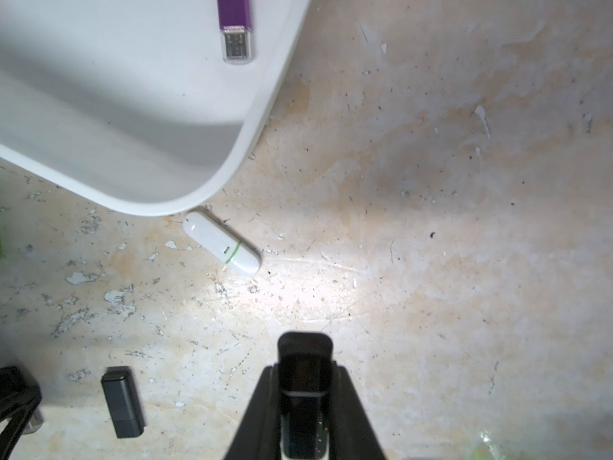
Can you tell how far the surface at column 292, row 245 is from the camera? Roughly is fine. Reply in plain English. The estimated depth of the surface at column 292, row 245 from the camera is 187 millimetres.
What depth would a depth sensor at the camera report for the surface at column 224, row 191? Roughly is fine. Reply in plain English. The surface at column 224, row 191 is at a depth of 179 millimetres.
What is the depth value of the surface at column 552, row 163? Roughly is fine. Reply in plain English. Looking through the camera, the surface at column 552, row 163 is about 179 millimetres away.
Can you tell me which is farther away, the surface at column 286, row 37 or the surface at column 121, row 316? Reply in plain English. Depth comparison of the surface at column 286, row 37 and the surface at column 121, row 316: the farther is the surface at column 121, row 316.
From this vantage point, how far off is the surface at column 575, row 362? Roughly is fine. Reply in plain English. Looking through the camera, the surface at column 575, row 362 is about 208 millimetres away.
